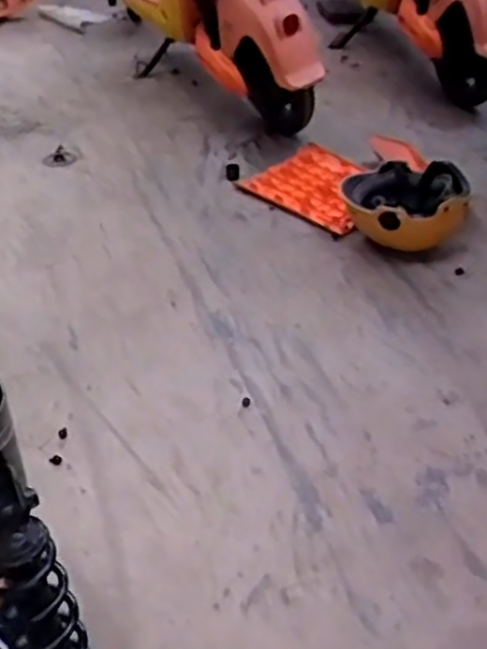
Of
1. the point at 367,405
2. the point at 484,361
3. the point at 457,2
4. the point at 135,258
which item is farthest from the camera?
the point at 457,2

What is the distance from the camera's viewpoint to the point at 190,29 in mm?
2209

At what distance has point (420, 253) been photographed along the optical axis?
165.0 cm

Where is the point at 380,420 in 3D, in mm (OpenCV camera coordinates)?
(232, 164, 1242)

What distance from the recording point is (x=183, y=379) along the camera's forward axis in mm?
1286

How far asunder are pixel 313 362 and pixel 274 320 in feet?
0.474

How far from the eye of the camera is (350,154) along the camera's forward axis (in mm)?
2023

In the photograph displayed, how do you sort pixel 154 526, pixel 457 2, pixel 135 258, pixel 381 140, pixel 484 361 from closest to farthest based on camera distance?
1. pixel 154 526
2. pixel 484 361
3. pixel 135 258
4. pixel 381 140
5. pixel 457 2

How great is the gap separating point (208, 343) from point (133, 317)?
171 mm

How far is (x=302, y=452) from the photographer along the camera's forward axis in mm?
1178

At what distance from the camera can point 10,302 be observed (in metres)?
1.485

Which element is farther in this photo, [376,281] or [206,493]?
[376,281]

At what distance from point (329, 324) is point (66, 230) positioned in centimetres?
65.5

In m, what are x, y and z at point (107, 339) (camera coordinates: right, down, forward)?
(-0.255, 0.028, 1.355)

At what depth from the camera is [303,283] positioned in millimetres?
1537

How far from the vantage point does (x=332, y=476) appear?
1153 millimetres

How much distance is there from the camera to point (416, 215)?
5.034 feet

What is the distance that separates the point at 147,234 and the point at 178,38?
1.006 meters

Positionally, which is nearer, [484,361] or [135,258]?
[484,361]

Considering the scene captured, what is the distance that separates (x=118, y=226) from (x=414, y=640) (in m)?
1.118

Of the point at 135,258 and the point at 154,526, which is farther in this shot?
the point at 135,258

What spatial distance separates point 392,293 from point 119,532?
77.1cm

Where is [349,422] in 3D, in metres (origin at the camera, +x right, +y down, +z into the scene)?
(0.178, 0.165, 1.230)
